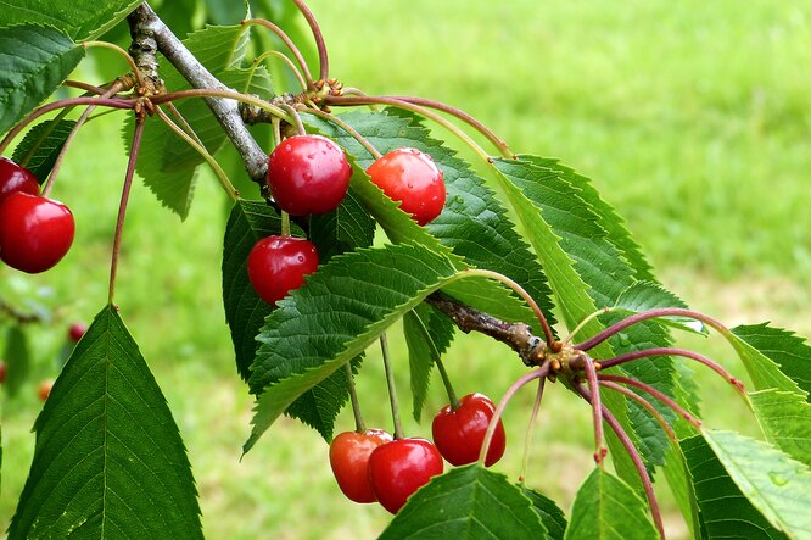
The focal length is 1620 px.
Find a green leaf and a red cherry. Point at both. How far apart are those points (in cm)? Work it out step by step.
Green leaf: pixel (337, 323), depth ≈ 38.6 cm
Red cherry: pixel (308, 174), depth ≈ 39.2 cm
Difference in the image plane ≈ 3.6 cm
Depth difference = 39.2 − 38.6 = 0.6 cm
Straight-line distance = √(difference in the image plane² + depth difference²) = √(3.6² + 0.6²) = 3.6 cm
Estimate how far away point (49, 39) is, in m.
0.387
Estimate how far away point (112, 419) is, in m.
0.414
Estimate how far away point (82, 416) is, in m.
0.414
